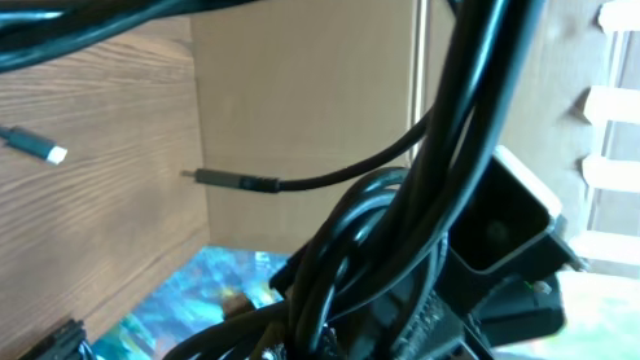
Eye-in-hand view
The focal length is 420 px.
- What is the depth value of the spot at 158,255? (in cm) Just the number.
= 74.4
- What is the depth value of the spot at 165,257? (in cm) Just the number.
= 76.3
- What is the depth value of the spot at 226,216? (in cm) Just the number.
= 91.9
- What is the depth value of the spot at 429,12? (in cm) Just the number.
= 72.5
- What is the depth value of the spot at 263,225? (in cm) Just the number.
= 90.4
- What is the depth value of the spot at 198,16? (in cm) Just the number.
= 80.7
